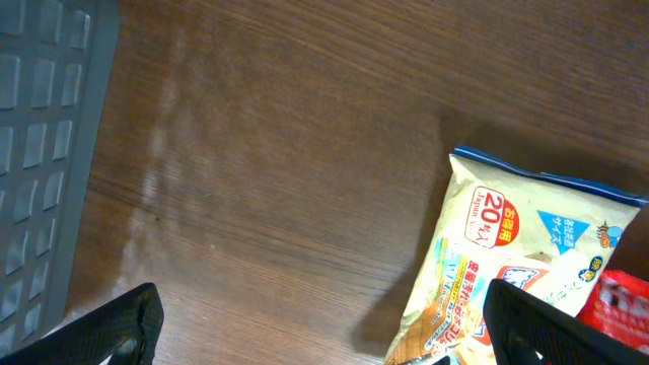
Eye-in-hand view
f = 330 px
fingertips to the red candy bag near <614, 313>, full move in tool frame pls
No need to be exact. -> right by 211 millimetres, then down by 118 millimetres, then forward by 102 millimetres
how far ahead of the gripper tips is the yellow snack bag near <530, 227> along its axis
No need to be exact. -> 109 millimetres
Give me the side offset to the yellow snack bag near <530, 227>, measured from the fingertips. No need to be exact. -> right by 135 millimetres
